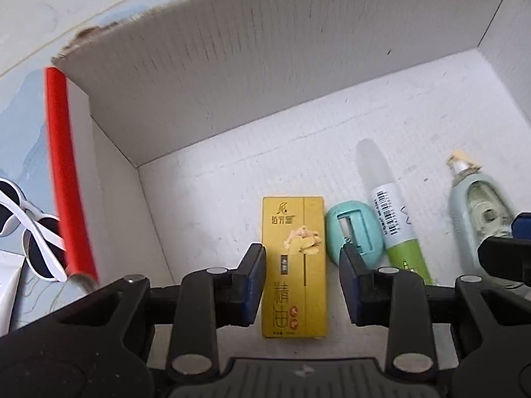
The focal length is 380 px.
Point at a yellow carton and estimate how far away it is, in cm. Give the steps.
Position in the image: (293, 261)
Edge pixels: (294, 196), (295, 338)
Span in pixels = sqrt((295 - 294)**2 + (338 - 196)**2) = 142 px
Physical span ~ 7.1 cm
Distance = focal length * physical span / span in pixels = 380 * 7.1 / 142 = 19.0 cm
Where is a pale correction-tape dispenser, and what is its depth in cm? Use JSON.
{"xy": [478, 205], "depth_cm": 21.2}
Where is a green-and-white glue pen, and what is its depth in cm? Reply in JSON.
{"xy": [390, 210], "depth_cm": 20.8}
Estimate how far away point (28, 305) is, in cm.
19.2
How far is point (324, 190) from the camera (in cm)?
23.0
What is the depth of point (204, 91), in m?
0.200
